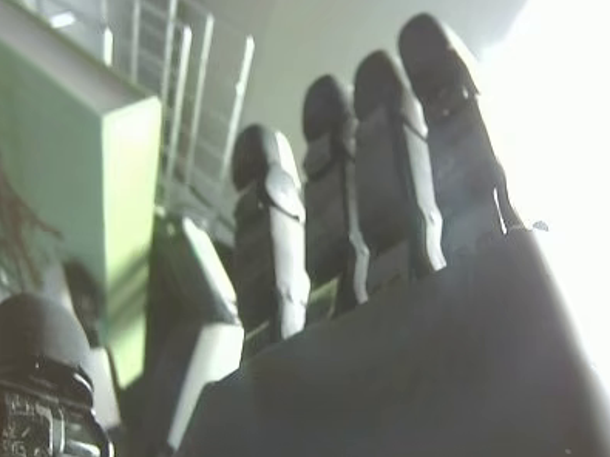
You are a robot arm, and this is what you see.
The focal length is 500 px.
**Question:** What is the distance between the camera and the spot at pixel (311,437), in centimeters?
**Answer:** The spot at pixel (311,437) lies at roughly 7.5 centimeters from the camera.

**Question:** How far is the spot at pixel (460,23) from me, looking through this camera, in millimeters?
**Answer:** From where the picture was taken, the spot at pixel (460,23) is about 362 millimeters away.

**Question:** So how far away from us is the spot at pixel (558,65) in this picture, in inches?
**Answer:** The spot at pixel (558,65) is at a depth of 14.0 inches.

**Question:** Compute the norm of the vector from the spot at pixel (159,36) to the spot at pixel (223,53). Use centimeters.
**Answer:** The spot at pixel (159,36) and the spot at pixel (223,53) sit about 5.8 centimeters from each other.

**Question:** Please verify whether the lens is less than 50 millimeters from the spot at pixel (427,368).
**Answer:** Nope.

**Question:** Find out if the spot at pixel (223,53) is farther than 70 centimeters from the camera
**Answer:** Nope.

